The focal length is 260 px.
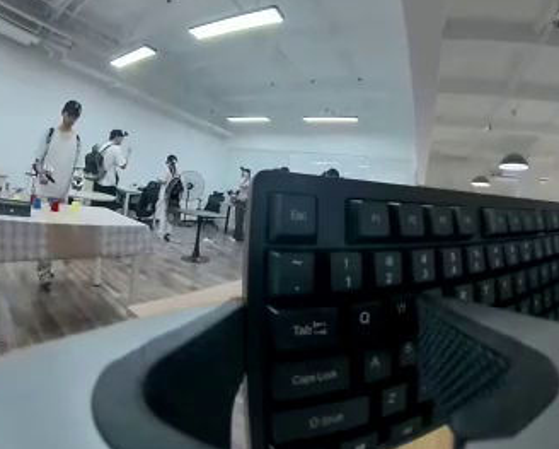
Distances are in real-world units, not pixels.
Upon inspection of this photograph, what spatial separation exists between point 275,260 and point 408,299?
0.203ft

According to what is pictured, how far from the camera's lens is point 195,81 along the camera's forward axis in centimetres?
544.6

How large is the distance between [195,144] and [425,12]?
6.385m

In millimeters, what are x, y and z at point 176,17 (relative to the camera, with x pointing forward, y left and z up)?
(3183, 1780, 3089)

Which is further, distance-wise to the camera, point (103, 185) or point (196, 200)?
point (196, 200)

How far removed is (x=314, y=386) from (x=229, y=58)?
5.393 meters

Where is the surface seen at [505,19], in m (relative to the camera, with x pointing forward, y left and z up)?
(1.754, -2.761, 2.485)

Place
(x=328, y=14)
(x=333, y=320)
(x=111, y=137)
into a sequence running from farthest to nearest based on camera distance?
1. (x=111, y=137)
2. (x=328, y=14)
3. (x=333, y=320)

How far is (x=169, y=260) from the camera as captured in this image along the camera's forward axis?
12.163ft

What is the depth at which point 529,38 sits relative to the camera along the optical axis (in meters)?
1.779

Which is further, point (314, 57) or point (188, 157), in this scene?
point (188, 157)

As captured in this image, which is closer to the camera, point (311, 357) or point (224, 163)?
point (311, 357)

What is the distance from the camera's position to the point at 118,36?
373.0 cm

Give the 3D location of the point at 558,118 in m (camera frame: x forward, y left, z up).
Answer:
(2.990, -5.553, 1.885)

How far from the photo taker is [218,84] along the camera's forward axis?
5516mm

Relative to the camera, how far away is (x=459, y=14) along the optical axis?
201.9cm

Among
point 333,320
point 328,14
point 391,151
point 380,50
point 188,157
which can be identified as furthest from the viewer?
point 188,157

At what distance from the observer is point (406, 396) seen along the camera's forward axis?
0.362ft

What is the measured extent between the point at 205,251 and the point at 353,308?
4619 millimetres

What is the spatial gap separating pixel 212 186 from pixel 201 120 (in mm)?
1806

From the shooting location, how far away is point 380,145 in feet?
18.263

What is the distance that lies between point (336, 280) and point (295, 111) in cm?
672.1

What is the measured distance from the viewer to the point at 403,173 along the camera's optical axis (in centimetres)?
544.3
